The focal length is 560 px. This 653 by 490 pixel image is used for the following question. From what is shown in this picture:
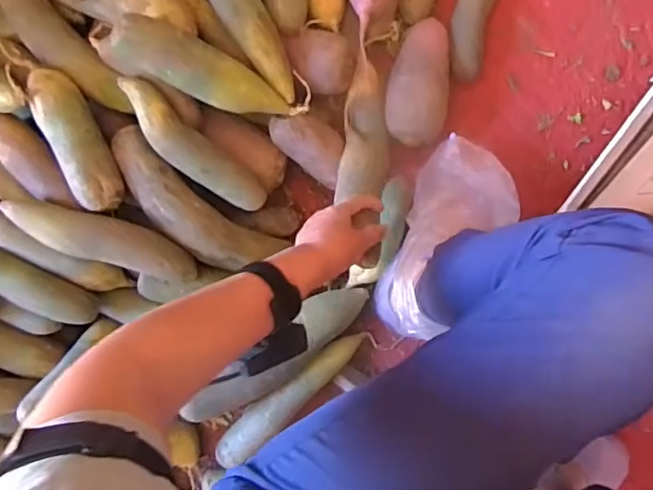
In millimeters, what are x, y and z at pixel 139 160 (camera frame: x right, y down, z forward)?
(-209, -96, 646)

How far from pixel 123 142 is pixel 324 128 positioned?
23.8 centimetres

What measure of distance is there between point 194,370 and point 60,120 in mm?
370

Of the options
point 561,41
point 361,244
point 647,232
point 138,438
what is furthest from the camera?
point 561,41

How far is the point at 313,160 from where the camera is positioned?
72.0 centimetres

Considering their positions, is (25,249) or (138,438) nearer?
(138,438)

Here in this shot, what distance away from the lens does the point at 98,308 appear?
686mm

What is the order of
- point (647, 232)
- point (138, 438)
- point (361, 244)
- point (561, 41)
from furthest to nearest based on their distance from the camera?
1. point (561, 41)
2. point (361, 244)
3. point (647, 232)
4. point (138, 438)

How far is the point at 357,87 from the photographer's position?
71.0 cm

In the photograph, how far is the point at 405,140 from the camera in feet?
2.35

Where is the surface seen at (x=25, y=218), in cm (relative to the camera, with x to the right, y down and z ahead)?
(-32.0, -2.9, 62.3)

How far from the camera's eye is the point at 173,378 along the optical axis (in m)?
0.39

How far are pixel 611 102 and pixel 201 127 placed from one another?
0.55m

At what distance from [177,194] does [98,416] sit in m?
0.41

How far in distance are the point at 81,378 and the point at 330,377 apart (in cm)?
44.1

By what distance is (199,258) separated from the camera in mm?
687

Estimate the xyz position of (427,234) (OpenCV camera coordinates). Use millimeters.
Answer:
(118, -12, 636)

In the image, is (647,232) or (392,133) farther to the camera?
(392,133)

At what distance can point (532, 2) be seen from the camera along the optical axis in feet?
2.46

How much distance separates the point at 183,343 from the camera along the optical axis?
0.39 m

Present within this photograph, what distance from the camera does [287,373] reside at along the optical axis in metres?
0.72

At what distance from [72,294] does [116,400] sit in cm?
35.3
